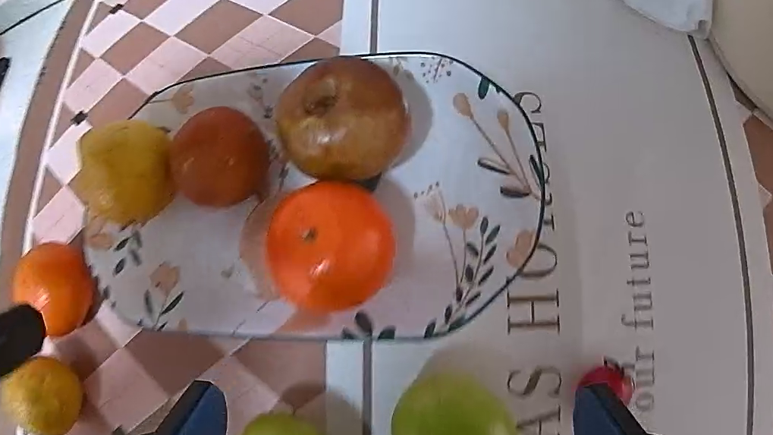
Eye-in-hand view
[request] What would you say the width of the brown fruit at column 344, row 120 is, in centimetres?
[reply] 6.1 centimetres
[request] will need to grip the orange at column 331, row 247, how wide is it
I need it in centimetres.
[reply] 6.0 centimetres
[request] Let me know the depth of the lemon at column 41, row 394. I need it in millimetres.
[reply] 219 millimetres
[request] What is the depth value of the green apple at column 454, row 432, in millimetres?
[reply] 187 millimetres
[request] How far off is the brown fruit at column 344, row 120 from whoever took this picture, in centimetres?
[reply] 20.7 centimetres
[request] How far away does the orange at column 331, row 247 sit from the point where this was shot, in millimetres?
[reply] 203 millimetres
